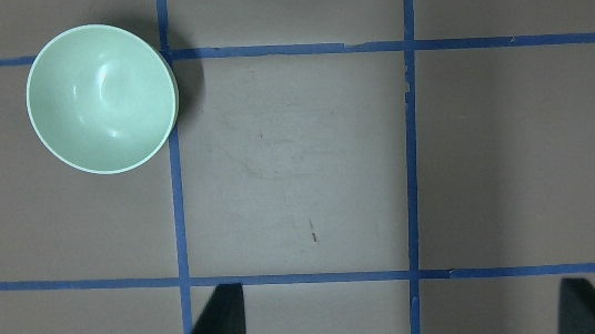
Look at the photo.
1. how far is the green bowl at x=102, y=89 off the gripper centerline, left or right?
27.0 cm left.
2. By how much should the gripper move forward to bring its tips level with the green bowl?
35.6 cm.
3. In the end effector frame, what up/down move lines me up with the green bowl?
3.5 cm up.
